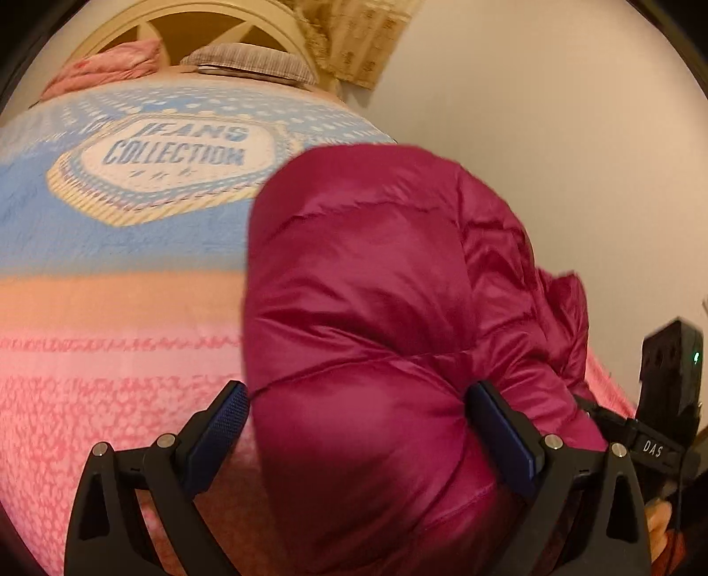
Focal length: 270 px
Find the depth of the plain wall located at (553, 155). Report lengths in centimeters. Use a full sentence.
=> From the viewpoint of this photo, the plain wall located at (553, 155) is 82.3 cm away.
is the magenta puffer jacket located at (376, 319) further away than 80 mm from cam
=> Yep.
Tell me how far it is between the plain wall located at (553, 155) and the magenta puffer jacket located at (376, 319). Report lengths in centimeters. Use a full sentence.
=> In the real scene, the plain wall located at (553, 155) and the magenta puffer jacket located at (376, 319) are separated by 131.7 cm, point to point.
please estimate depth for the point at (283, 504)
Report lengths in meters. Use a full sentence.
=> From the lens, the point at (283, 504) is about 0.079 m away.
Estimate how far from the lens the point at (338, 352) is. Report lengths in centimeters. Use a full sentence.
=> From the viewpoint of this photo, the point at (338, 352) is 9.7 cm away.
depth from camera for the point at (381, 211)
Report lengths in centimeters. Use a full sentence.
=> The camera is separated from the point at (381, 211) by 11.8 cm.
